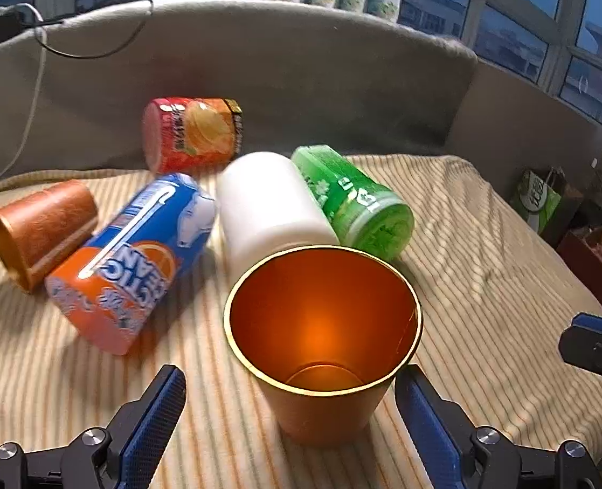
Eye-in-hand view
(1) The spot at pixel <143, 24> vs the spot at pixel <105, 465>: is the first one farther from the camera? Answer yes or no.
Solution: yes
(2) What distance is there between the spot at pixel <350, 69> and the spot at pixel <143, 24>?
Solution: 26.6 centimeters
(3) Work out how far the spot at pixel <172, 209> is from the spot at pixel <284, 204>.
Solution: 7.1 centimeters
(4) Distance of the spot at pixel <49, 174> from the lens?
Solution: 32.1 centimeters
